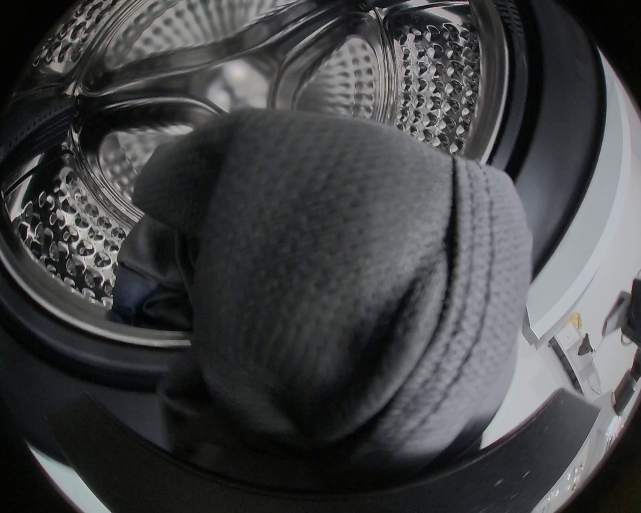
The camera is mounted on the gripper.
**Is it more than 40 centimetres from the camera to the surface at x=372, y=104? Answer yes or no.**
no

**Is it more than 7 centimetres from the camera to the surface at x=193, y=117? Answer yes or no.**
yes

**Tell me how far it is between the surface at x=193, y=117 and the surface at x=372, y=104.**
around 27.5 centimetres

